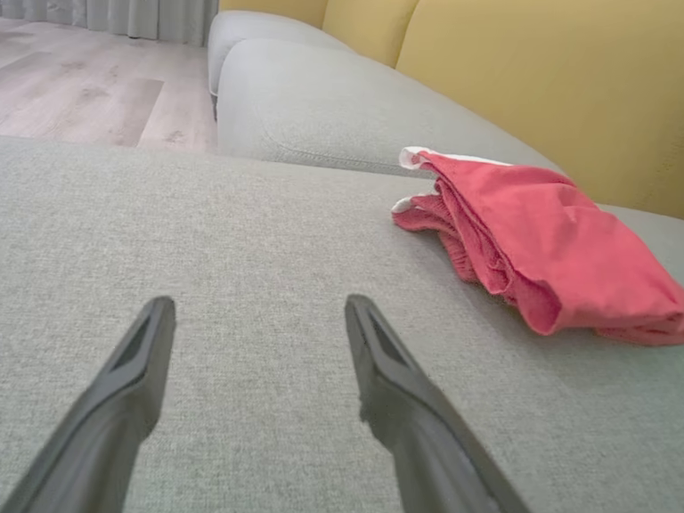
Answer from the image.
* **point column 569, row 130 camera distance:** 908 mm
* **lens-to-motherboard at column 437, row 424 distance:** not in the image
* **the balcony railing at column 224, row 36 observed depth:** balcony railing not found
